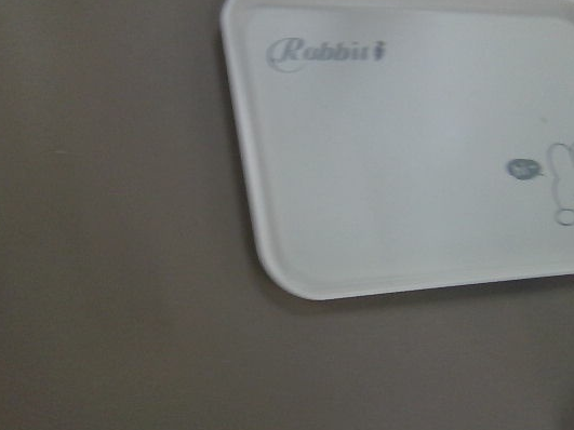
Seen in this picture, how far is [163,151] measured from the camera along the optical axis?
322 mm

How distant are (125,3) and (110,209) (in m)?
0.146

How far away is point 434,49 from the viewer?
0.380 meters

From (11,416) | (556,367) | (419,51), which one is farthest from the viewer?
(419,51)

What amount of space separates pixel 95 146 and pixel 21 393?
0.147 metres

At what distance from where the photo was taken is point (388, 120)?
0.356 metres

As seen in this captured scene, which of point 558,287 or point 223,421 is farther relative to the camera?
point 558,287

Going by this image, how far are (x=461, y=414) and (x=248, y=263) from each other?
0.162m

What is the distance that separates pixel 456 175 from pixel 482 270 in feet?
0.226

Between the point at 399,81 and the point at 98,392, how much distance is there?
284 millimetres

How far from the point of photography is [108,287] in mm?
293

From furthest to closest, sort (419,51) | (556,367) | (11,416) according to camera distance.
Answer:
1. (419,51)
2. (556,367)
3. (11,416)

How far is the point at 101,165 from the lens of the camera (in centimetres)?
31.3

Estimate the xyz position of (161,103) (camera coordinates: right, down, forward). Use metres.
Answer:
(-0.081, -0.073, 0.331)

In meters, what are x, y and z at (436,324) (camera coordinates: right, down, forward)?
(0.096, 0.071, 0.320)

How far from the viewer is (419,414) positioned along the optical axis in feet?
0.990

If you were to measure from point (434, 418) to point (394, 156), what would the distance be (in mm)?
172

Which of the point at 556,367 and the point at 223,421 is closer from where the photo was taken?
the point at 223,421

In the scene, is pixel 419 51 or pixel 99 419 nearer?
pixel 99 419

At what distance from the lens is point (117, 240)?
301mm

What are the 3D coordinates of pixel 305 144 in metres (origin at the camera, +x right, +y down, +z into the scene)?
(0.012, -0.048, 0.339)

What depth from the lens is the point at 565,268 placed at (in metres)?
0.342

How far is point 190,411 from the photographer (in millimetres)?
281
